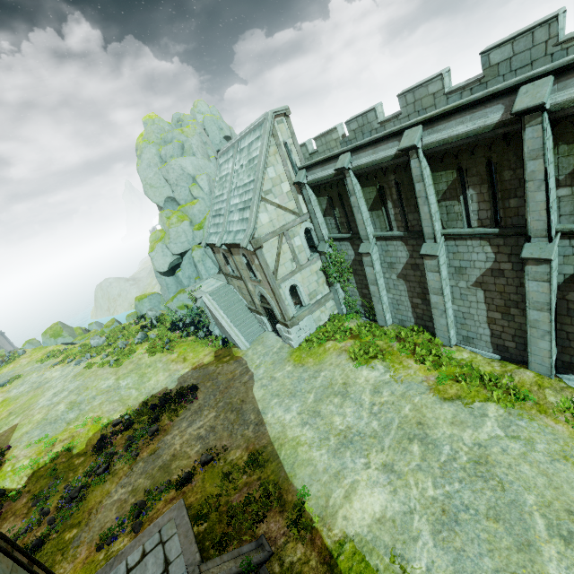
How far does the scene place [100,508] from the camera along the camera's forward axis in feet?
43.9

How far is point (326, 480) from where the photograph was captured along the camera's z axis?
10.6 meters

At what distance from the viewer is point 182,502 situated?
1074 centimetres

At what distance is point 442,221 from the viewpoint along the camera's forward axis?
12016 mm

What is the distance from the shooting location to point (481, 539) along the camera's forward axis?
24.4 ft

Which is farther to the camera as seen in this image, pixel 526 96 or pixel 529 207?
pixel 529 207

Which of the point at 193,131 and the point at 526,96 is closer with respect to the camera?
the point at 526,96

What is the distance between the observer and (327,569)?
827 centimetres

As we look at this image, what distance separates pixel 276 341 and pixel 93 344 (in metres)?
22.7

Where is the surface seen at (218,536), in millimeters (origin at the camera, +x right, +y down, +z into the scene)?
(-2394, 8717, 10016)

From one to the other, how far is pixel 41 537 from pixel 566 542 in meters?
19.7

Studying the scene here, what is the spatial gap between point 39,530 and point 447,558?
57.6ft

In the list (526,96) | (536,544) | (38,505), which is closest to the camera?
(536,544)

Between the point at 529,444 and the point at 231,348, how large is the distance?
17.8 meters

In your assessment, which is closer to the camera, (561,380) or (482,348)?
(561,380)

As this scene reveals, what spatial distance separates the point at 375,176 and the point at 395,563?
546 inches

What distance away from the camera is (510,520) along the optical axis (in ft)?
24.8

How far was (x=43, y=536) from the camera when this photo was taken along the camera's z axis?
13.1 m

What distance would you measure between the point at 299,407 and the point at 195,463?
5.52 meters

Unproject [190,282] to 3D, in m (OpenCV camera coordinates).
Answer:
(-10.52, -0.54, 31.33)

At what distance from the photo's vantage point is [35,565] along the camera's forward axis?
5641 mm

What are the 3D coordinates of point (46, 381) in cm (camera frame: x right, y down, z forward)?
(-2306, 906, 2748)

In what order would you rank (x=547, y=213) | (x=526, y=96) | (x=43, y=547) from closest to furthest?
(x=526, y=96) → (x=547, y=213) → (x=43, y=547)
